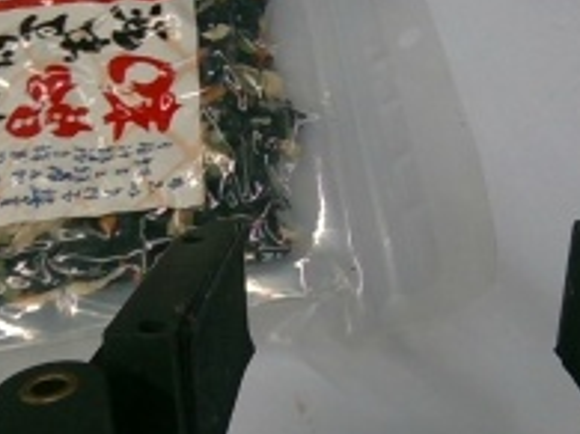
(1) Which one is less deep in the scene, the point at <63, 212> or the point at <275, 69>?
Solution: The point at <63, 212>
(2) please estimate depth for the bag located at <19, 144>
Use millimeters.
Solution: 189 mm
(3) The point at <284, 215> is how far from the camera in millimeters?
Solution: 179 mm
(4) Estimate the camera's range to the point at <168, 123>. Use millimeters.
Solution: 192 mm
(5) Say the depth of the point at <331, 283>. Use millimeters.
Solution: 178 mm
